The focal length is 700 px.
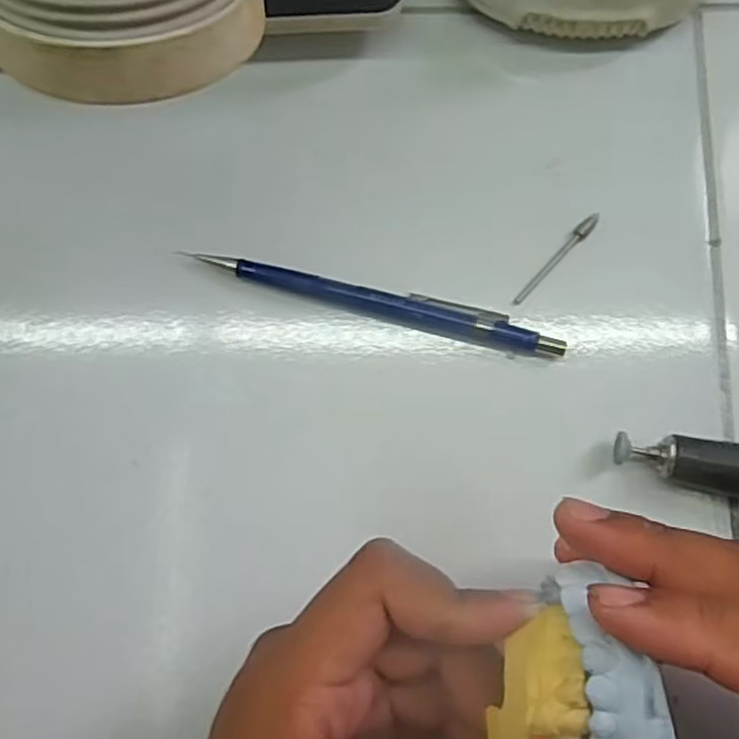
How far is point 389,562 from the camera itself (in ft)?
0.588

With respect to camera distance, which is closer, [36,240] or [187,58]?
[187,58]

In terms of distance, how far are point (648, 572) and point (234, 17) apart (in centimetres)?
15.6

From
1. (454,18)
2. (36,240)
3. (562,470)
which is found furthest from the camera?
(36,240)

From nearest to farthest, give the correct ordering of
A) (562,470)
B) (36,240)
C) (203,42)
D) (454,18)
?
(203,42) → (562,470) → (454,18) → (36,240)

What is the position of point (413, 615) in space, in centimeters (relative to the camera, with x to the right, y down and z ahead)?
(1.1, 6.0, 17.2)

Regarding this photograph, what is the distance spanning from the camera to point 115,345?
26.4cm

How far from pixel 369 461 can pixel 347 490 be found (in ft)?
0.042

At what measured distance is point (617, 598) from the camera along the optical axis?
0.155 meters

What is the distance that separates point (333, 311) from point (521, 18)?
0.425ft

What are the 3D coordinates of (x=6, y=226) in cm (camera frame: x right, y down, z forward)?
(-19.2, -7.6, 38.0)

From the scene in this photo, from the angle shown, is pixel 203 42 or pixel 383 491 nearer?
pixel 203 42

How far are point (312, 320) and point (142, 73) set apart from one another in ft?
0.410

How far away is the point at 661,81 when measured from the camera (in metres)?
0.263

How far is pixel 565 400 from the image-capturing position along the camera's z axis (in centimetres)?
24.8

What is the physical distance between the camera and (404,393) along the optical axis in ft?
0.832

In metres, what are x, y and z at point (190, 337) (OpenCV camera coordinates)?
(-0.066, -0.012, 0.262)

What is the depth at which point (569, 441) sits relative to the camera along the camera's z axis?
0.247 m

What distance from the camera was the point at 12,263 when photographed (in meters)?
0.401

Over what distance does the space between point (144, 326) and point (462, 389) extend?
0.391ft

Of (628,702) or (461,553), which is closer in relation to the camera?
(628,702)

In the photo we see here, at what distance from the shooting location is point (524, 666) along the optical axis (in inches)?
6.68

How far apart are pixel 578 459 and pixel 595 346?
0.042 m
